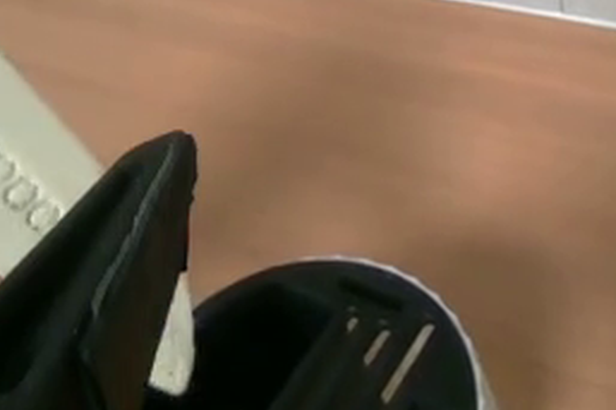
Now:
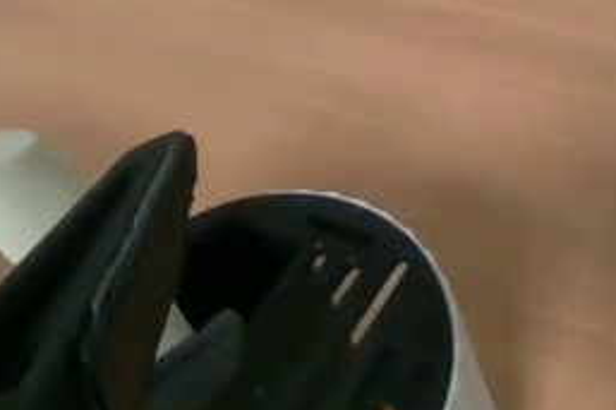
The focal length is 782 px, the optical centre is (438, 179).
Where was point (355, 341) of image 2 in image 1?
[386, 399]
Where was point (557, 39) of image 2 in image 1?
[572, 98]
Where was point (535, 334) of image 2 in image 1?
[557, 387]
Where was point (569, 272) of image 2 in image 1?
[588, 325]
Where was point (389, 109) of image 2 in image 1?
[412, 168]
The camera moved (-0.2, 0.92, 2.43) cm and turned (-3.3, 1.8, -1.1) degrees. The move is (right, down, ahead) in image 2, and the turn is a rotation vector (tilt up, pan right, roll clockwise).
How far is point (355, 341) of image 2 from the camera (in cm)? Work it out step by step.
Match in image 1: (386, 399)
Lens distortion: small
With the camera's turn undone = (386, 399) rotated by (3.3, -1.8, 1.1) degrees = (358, 350)
Shift in y = 350 - 341 = 9 px, too small to triangulate
Depth ~ 27.0 cm
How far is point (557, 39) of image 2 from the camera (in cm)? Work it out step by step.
Match in image 1: (572, 98)
Lens distortion: small
With the camera's turn undone = (572, 98) rotated by (3.3, -1.8, 1.1) degrees = (550, 55)
Shift in y = 55 - 39 = 16 px
Pixels from centre = 55 - 179 = -124 px
Depth = (focal length * move down - pixels from centre * move ahead) / shift = (782 * 0.92 - (-124) * 2.43) / 16 = (719.44 - (-301.32)) / 16 = 1020.76 / 16 = 63.8 cm
